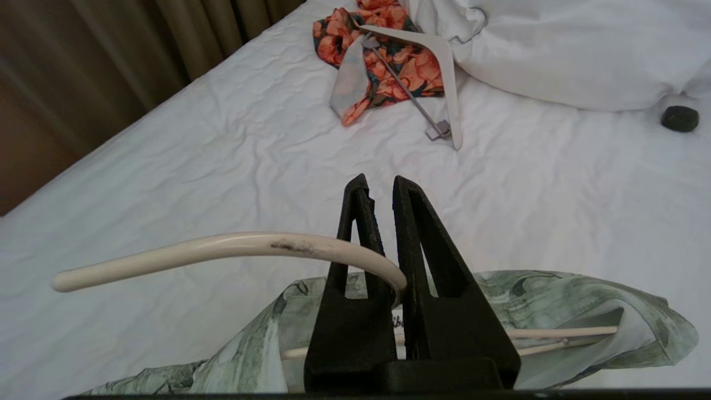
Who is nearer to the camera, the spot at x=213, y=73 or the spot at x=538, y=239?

the spot at x=538, y=239

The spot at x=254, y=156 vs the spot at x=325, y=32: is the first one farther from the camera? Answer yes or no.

no

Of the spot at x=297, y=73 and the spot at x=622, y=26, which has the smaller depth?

the spot at x=622, y=26

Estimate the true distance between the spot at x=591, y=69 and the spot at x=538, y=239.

35.6 centimetres

